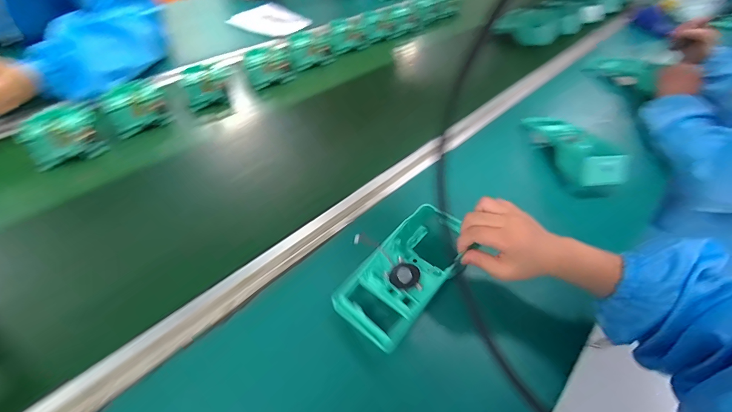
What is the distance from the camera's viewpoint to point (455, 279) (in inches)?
16.62

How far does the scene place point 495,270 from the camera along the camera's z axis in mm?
364

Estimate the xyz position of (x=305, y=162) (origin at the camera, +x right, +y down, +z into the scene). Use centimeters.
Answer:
(-12.8, -9.2, 72.6)

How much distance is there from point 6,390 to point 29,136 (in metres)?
0.311

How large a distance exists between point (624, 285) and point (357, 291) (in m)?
0.265

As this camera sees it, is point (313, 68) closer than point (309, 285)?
No

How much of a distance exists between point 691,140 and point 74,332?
997 mm

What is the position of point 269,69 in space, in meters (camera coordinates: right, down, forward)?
(-0.185, -0.262, 0.654)

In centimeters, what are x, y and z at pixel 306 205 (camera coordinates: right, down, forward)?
(-12.7, -0.1, 72.9)

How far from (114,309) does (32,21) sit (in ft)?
1.777

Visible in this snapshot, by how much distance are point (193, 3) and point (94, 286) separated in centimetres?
72.6

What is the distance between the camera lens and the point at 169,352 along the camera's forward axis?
0.343m

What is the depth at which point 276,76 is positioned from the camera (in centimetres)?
66.5

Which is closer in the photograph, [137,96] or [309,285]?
[309,285]

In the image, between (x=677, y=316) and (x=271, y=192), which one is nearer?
(x=677, y=316)

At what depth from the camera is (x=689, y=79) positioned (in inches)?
30.64

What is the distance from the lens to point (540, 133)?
615 millimetres

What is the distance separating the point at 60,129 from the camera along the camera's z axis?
1.518 ft

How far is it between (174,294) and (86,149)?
0.250m

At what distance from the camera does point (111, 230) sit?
52.7cm

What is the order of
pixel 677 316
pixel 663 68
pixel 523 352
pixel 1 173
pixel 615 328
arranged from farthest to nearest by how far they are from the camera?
pixel 663 68 → pixel 1 173 → pixel 523 352 → pixel 615 328 → pixel 677 316

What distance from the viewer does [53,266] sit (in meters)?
0.466

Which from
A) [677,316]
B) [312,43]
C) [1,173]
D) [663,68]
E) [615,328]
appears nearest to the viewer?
[677,316]
